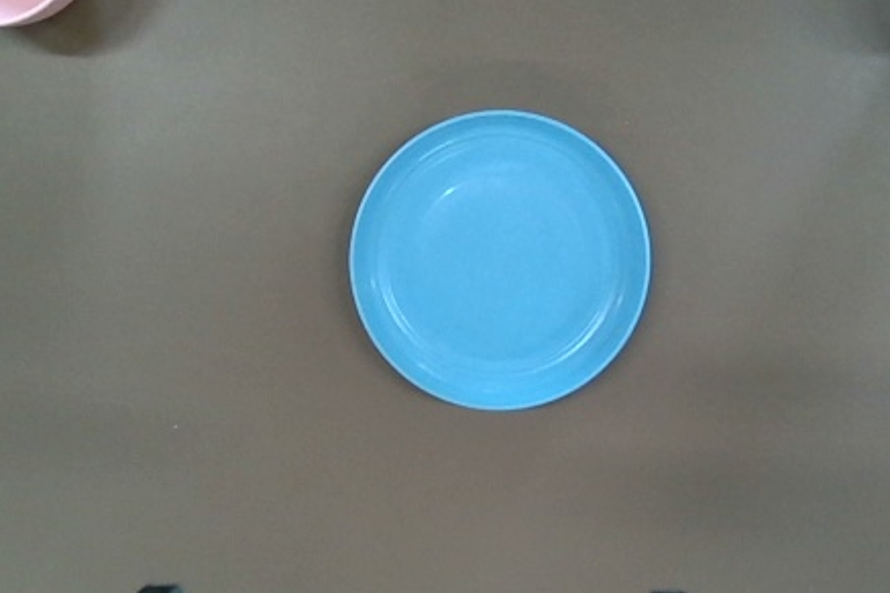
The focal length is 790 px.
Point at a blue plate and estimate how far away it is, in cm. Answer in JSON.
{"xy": [499, 257], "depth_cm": 53.8}
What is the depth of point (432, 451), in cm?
56.8
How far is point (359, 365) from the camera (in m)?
0.559
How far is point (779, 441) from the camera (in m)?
0.560
